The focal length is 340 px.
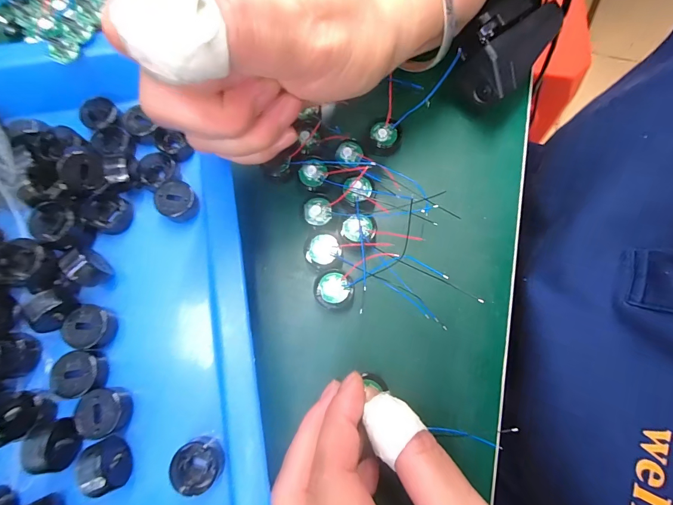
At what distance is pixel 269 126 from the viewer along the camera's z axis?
0.144 m

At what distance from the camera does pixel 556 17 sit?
201 millimetres

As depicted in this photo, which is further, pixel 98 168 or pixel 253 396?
pixel 98 168

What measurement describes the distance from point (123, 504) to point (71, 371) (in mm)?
65

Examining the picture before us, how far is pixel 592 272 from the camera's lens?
17.7 cm

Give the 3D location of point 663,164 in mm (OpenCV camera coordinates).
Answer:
(144, -39, 150)

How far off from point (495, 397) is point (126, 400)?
181 millimetres

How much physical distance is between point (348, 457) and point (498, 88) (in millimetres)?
198

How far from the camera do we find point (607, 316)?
16.7 cm

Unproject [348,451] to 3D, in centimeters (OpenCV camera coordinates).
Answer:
(0.5, 7.5, 12.8)

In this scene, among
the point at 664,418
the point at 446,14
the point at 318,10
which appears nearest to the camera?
the point at 318,10

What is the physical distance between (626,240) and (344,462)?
165 mm

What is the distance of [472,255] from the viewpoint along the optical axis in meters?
0.195

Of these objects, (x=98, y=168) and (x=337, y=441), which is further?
(x=98, y=168)

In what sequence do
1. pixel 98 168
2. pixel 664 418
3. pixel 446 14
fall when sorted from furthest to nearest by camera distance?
1. pixel 98 168
2. pixel 446 14
3. pixel 664 418

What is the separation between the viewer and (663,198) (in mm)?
151

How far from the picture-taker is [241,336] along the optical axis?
15.0 centimetres

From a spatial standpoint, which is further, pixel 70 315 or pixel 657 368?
pixel 70 315

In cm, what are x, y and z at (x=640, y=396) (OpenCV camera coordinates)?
(13.0, 6.2, 14.6)

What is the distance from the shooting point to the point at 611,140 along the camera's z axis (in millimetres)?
166

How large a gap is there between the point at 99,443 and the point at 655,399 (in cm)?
23.8

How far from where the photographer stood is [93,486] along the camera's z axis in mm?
140

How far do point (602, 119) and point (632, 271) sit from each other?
0.077 metres
